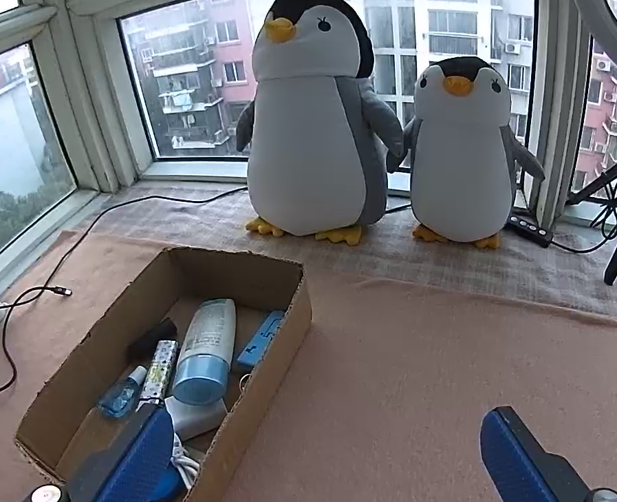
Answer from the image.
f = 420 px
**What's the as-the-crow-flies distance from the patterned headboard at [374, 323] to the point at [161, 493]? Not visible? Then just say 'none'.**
none

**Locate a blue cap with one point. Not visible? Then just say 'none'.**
[202, 381]

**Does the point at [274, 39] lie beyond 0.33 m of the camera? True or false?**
true

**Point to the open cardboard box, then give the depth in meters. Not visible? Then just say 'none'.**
[254, 399], 0.300 m

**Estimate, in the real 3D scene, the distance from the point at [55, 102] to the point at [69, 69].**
~0.068 m

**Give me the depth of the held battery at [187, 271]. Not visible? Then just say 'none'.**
none

